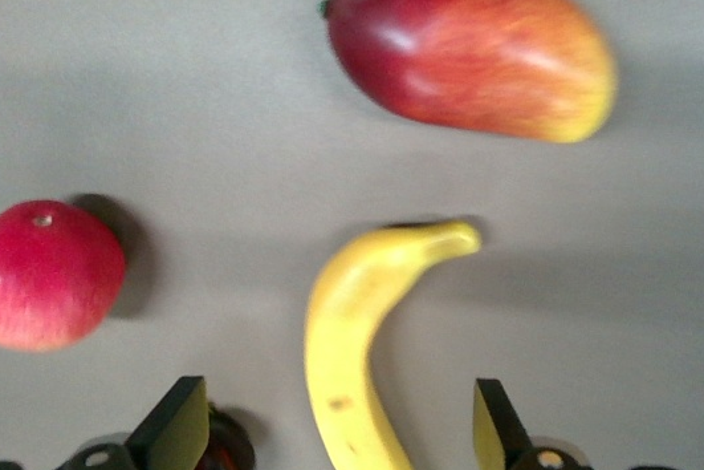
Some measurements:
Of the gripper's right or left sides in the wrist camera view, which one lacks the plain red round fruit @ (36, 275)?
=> Right.
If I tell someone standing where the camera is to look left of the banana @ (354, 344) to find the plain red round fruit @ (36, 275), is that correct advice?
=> Yes.
